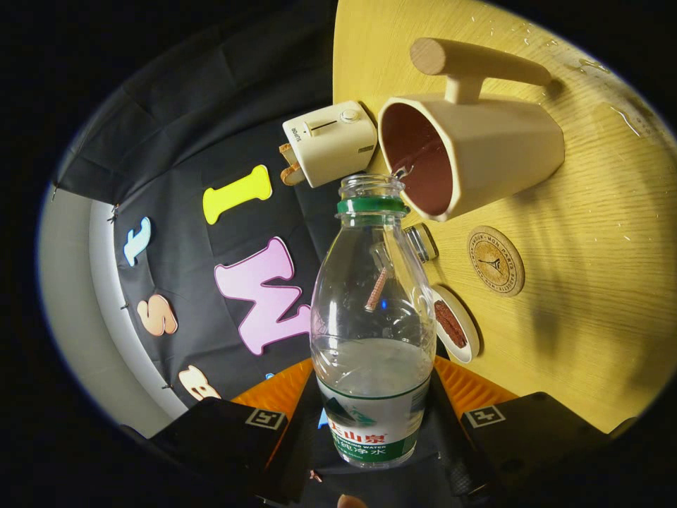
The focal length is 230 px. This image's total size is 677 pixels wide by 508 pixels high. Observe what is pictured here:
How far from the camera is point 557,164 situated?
8.3cm

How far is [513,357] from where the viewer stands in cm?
23.3

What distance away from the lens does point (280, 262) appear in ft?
2.242

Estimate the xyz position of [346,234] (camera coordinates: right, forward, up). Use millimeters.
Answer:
(3, 101, 10)

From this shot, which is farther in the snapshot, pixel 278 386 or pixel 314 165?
pixel 314 165

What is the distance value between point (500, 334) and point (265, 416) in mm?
326

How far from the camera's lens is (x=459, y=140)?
0.068 metres

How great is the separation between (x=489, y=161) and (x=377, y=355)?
0.345 feet

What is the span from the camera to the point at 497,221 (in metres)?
0.183

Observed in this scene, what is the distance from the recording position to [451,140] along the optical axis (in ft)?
0.222

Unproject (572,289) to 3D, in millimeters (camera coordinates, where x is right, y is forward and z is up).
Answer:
(185, 111, -31)

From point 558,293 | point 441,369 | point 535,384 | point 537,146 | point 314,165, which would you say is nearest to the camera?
point 537,146

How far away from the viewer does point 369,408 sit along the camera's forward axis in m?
0.079

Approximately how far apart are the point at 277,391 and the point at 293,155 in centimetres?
44.9

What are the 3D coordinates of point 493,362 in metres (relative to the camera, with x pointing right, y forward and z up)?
(0.271, 0.304, -0.227)

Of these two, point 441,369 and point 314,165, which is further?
point 314,165

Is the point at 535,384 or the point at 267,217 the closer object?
the point at 535,384

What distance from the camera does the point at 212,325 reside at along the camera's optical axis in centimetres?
70.8

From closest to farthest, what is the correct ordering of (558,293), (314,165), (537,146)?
1. (537,146)
2. (558,293)
3. (314,165)

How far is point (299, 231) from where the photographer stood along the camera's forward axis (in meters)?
0.686

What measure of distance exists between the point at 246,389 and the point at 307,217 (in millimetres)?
740

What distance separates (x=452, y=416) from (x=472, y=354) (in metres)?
0.339

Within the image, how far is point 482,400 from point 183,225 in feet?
3.260
